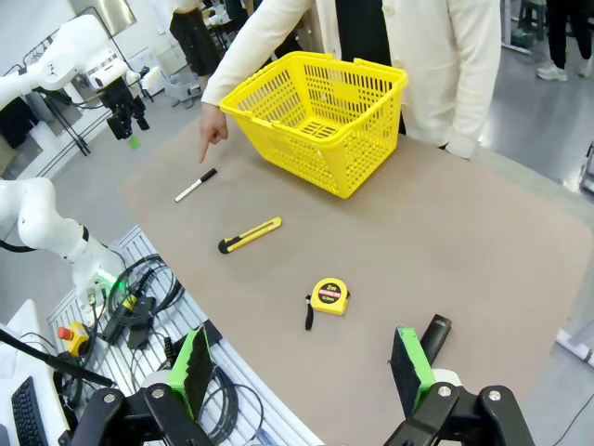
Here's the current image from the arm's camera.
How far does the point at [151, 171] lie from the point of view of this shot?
~0.993 m
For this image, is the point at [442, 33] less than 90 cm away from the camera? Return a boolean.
true
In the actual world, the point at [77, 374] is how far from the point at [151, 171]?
~0.659 m
